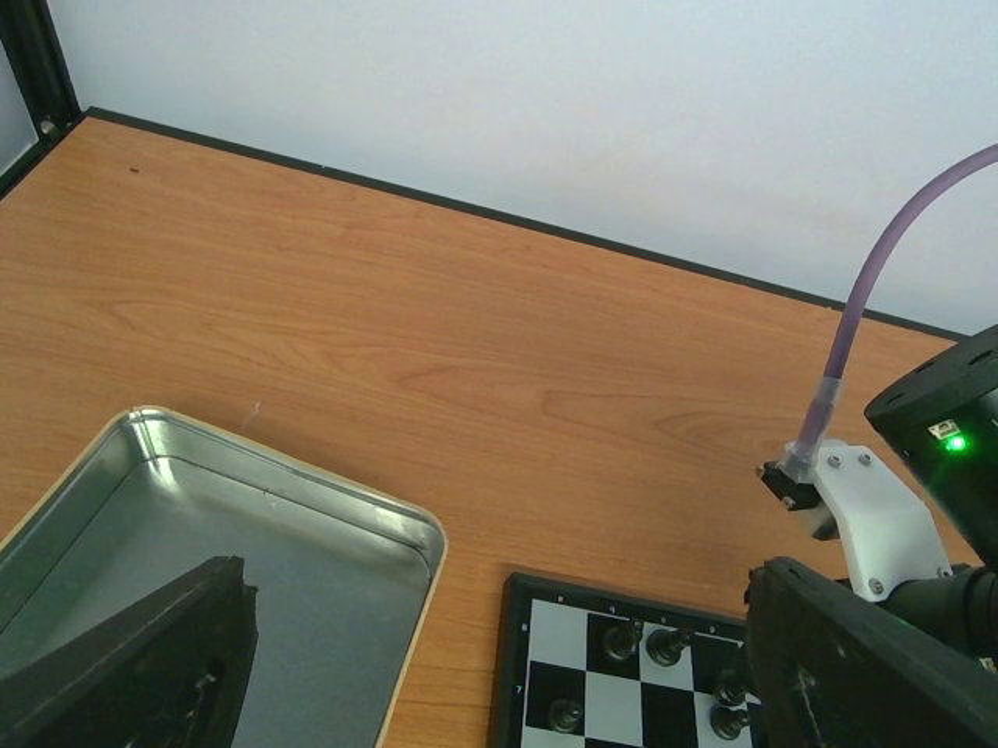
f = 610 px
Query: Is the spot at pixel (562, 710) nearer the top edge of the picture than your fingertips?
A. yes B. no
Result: B
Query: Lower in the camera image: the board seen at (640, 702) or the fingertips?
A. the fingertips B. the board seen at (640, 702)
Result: B
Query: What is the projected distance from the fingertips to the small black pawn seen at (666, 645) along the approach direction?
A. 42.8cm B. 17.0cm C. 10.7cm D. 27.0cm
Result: B
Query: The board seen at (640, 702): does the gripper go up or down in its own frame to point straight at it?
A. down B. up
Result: A
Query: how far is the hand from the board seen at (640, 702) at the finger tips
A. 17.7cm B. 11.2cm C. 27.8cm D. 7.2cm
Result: C
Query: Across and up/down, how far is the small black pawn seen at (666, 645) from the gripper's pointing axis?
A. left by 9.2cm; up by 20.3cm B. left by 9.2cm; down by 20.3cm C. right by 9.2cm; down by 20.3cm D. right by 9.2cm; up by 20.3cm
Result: C
